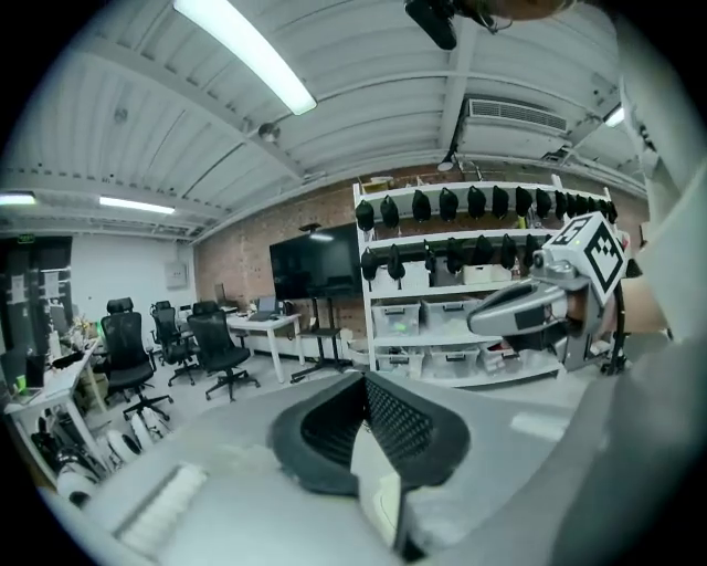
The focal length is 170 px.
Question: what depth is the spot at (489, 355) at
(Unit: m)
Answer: approx. 1.14 m

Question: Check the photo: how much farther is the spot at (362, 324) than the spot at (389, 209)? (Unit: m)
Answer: approx. 0.89 m

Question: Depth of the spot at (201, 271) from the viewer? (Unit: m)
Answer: approx. 3.14 m

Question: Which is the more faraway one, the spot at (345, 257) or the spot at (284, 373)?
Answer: the spot at (284, 373)

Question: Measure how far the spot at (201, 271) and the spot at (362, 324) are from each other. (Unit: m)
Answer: approx. 4.02 m

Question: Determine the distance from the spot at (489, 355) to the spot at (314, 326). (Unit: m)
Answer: approx. 1.77 m

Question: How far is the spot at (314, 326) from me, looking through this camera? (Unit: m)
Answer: approx. 1.85 m

